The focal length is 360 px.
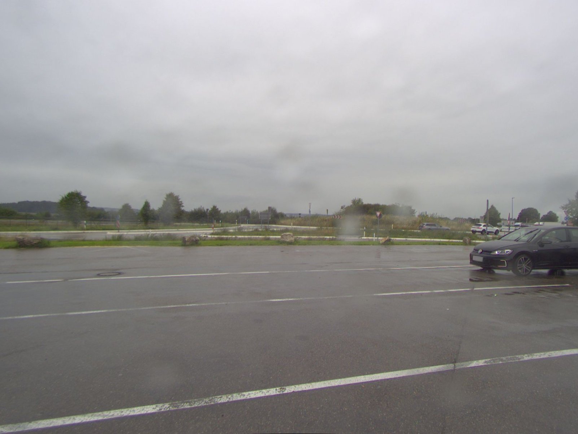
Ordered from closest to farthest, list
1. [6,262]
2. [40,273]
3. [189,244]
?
[40,273] → [6,262] → [189,244]

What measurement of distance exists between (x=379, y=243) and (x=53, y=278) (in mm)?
16607

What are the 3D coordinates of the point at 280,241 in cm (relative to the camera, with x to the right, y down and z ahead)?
(-47, 130, 1935)

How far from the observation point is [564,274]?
10.2m

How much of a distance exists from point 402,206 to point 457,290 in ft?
233

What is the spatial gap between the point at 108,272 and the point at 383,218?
54.3m

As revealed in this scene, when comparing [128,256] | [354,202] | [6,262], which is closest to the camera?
[6,262]

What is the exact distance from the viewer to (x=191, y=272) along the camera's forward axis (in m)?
9.82

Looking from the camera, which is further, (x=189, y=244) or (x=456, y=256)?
(x=189, y=244)

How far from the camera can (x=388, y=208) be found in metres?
72.6

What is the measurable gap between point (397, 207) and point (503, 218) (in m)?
28.7

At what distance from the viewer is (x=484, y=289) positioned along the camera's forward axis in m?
7.74

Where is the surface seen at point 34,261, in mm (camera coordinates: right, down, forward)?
(-7942, 1346, 11315)

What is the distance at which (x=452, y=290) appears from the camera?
7.51 metres

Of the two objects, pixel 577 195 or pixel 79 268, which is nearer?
pixel 79 268

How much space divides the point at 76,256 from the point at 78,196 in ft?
131

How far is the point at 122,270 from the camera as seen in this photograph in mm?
9953

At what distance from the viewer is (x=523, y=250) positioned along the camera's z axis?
10.7m

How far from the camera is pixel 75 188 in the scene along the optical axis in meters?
46.7

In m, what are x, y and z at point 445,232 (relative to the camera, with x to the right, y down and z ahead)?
(17.95, 1.67, 40.17)

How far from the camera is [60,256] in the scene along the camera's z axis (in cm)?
1228

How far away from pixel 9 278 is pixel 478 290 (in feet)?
35.9

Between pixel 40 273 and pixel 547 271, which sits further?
pixel 547 271
